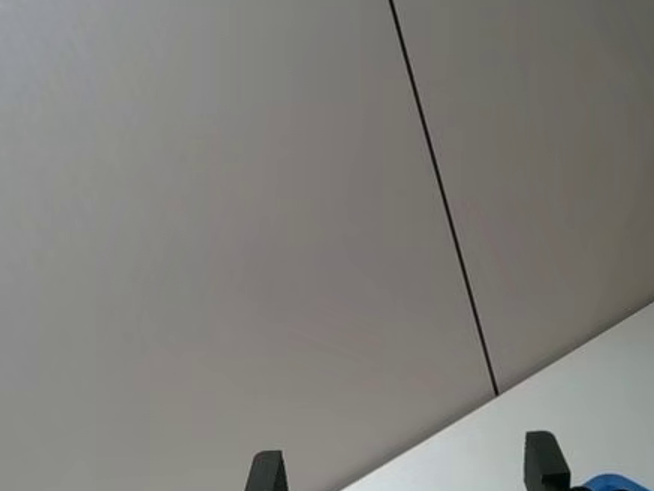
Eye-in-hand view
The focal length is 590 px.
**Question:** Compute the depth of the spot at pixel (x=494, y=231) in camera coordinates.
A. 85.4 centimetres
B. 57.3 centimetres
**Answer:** B. 57.3 centimetres

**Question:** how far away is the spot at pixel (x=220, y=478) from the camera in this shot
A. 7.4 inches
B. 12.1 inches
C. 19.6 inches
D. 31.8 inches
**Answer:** C. 19.6 inches

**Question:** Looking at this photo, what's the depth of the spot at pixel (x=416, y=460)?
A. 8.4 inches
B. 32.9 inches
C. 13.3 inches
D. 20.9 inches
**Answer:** D. 20.9 inches

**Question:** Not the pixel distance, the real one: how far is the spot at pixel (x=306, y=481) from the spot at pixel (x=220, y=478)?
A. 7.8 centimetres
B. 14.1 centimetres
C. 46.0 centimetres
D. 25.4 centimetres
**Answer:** A. 7.8 centimetres

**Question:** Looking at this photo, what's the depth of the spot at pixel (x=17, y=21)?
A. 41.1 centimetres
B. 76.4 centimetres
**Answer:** A. 41.1 centimetres

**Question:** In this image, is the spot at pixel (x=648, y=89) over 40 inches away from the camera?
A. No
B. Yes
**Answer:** A. No

